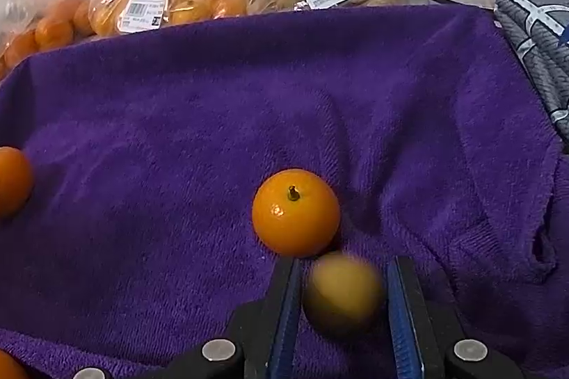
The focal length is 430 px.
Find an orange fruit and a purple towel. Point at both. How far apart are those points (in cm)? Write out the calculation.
Orange fruit: pixel (295, 209), depth ≈ 14.0 cm
Purple towel: pixel (152, 137), depth ≈ 22.0 cm
Difference across the image ≈ 9.4 cm
Depth difference = 22.0 - 14.0 = 8.0 cm
Total distance = √(difference across the image² + depth difference²) = √(9.4² + 8.0²) = 12.3 cm
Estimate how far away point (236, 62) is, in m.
0.250
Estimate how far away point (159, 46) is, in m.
0.249
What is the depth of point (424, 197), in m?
0.170
